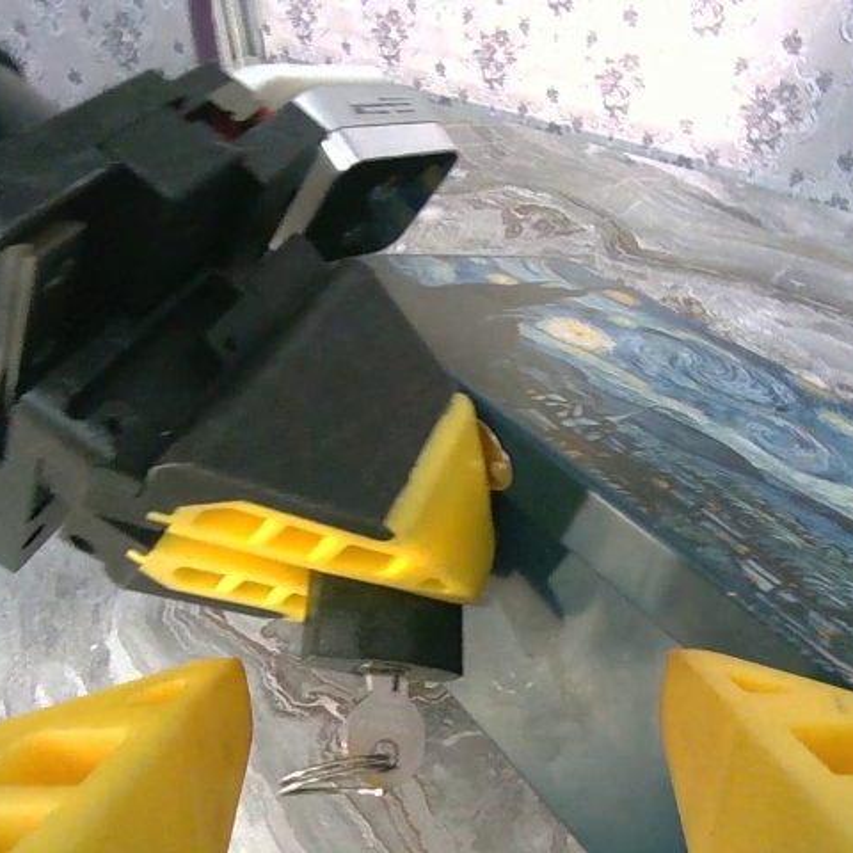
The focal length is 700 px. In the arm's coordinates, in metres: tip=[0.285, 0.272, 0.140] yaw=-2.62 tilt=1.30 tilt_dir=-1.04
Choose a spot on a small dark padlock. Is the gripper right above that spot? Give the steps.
Small dark padlock: pixel (384, 622)
Spot straight below the gripper: below the image
Offset right in the image ≈ -0.013 m
Offset up in the image ≈ 0.026 m
Image right, in the arm's axes = (cos(yaw), sin(yaw)) = (cos(-2.62), sin(-2.62)) = (-0.867, -0.498)
Image up, in the arm's axes = (-sin(yaw), cos(yaw)) = (0.498, -0.867)
Move = offset right × image right + offset up × image up = -0.013 × (-0.867, -0.498) + 0.026 × (0.498, -0.867) = (0.024, -0.016) m
Goal = tip + move = (0.285, 0.272) + (0.024, -0.016) = (0.309, 0.256) m
Length of the move = √(0.024² + (-0.016)²) = 0.029 m
Lined up (within 0.02 m)? 0.029 ≥ 0.02, so no
